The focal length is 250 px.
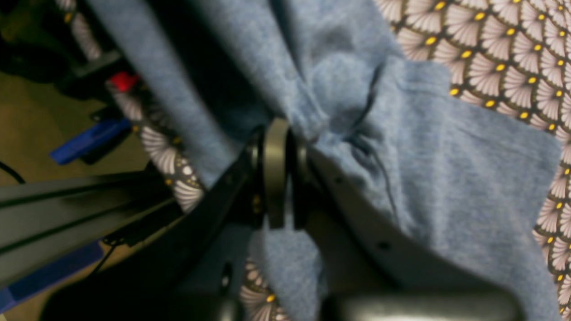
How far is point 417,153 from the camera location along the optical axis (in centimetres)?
14.5

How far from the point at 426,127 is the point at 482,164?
0.058m

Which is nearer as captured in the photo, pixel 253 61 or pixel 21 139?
pixel 253 61

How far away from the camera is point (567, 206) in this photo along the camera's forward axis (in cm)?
17.9

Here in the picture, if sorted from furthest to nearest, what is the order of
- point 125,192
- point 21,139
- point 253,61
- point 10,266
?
point 21,139
point 125,192
point 10,266
point 253,61

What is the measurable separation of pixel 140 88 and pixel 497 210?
22.9cm

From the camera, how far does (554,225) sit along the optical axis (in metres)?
0.178

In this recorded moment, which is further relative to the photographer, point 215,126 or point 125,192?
point 125,192

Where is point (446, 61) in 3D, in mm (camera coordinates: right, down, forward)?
(108, -66, 165)

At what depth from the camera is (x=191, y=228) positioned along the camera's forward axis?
63 mm

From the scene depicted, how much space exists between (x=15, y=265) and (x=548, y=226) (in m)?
0.355

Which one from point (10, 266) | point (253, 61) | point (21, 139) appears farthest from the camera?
point (21, 139)

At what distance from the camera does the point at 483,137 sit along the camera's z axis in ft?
0.558

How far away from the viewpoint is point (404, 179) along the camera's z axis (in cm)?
14.7

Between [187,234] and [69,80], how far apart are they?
0.385 ft

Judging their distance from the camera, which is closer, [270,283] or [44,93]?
[270,283]

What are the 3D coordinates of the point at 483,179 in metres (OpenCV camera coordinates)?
(0.123, 0.012, 0.154)

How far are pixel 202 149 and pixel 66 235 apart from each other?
0.488 feet

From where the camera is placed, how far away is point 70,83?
0.122 m

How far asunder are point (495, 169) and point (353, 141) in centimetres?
11.2

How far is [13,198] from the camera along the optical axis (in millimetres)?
167

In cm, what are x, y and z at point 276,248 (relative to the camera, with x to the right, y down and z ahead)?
(-0.5, 5.2, 14.7)

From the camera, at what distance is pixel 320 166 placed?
0.287 ft
